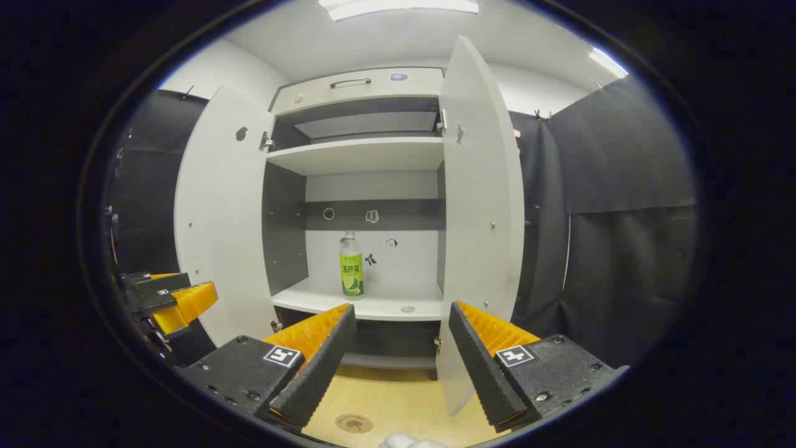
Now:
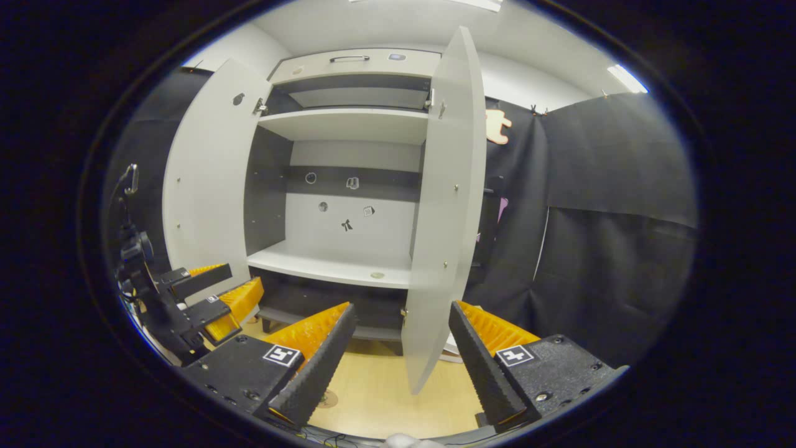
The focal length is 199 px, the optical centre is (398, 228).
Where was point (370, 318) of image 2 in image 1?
[402, 350]
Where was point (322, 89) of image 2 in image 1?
[327, 120]
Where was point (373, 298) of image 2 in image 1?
[405, 332]
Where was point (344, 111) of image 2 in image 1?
[354, 143]
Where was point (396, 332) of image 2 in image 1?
[430, 360]
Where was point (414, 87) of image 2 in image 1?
[422, 109]
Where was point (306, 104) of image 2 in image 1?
[314, 136]
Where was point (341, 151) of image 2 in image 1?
[357, 183]
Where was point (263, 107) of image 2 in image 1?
[270, 141]
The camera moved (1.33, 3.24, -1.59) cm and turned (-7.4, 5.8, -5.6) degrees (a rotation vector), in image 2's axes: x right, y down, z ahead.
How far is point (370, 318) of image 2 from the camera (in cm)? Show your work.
In image 1: (402, 350)
Lens distortion: too large to triangulate
Depth by eye ~ 63.8 cm
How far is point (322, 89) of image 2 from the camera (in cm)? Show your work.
In image 1: (327, 120)
Lens distortion: too large to triangulate
Depth by eye ~ 46.3 cm
